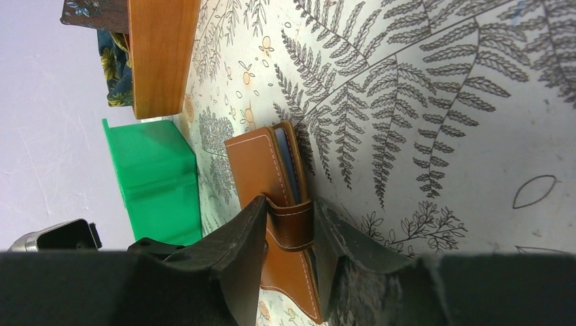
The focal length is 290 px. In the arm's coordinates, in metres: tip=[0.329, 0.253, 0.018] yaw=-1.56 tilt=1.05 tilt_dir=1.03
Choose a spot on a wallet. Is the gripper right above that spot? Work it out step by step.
Wallet: pixel (267, 168)
Where the gripper would land: (289, 202)
Offset right in the picture ~ -0.016 m
Offset up in the picture ~ 0.014 m
Picture right, in the arm's axes = (cos(yaw), sin(yaw)) = (cos(-1.56), sin(-1.56)) = (0.011, -1.000)
Picture up, in the arm's axes = (-sin(yaw), cos(yaw)) = (1.000, 0.011)
Move = offset right * picture right + offset up * picture up = -0.016 * (0.011, -1.000) + 0.014 * (1.000, 0.011) = (0.014, 0.016) m
New position = tip + move = (0.329, 0.253) + (0.014, 0.016) = (0.343, 0.269) m
Length of the move = sqrt(0.014**2 + 0.016**2) = 0.021 m
Lined up (within 0.02 m)? 0.021 >= 0.02, so no
